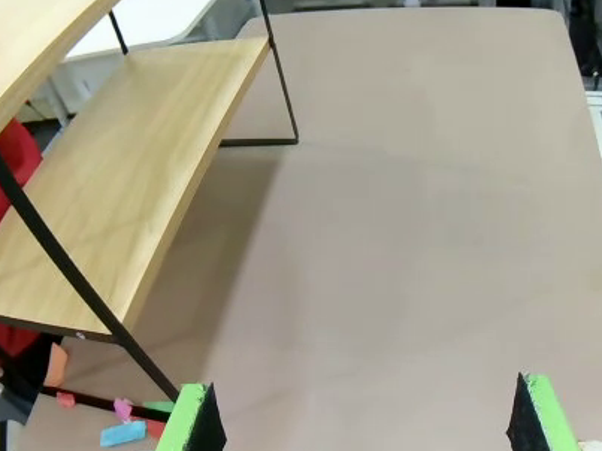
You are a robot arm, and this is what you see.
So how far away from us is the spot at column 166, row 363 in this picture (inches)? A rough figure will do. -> 21 inches
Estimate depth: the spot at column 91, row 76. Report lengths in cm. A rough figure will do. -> 195 centimeters
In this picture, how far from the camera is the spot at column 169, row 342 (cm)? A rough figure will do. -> 54 centimeters
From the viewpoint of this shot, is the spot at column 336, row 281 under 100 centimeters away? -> yes
